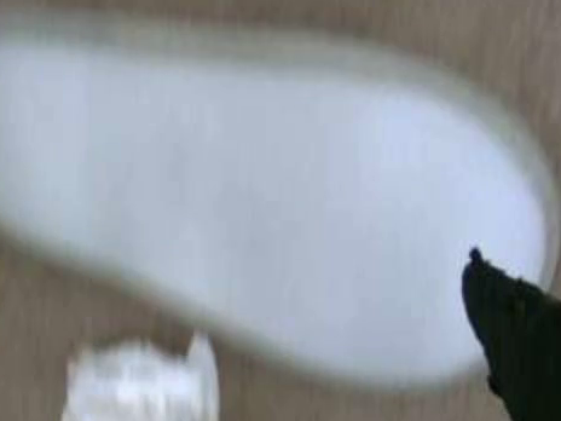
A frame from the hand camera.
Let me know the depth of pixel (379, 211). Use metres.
About 0.265 m
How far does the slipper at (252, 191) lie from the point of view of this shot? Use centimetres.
About 26.6 cm
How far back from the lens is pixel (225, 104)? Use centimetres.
About 26.7 cm
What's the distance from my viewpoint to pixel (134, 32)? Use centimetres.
About 27.6 cm
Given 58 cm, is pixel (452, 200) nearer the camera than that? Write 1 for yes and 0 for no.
1
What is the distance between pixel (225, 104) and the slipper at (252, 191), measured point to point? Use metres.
About 0.032 m
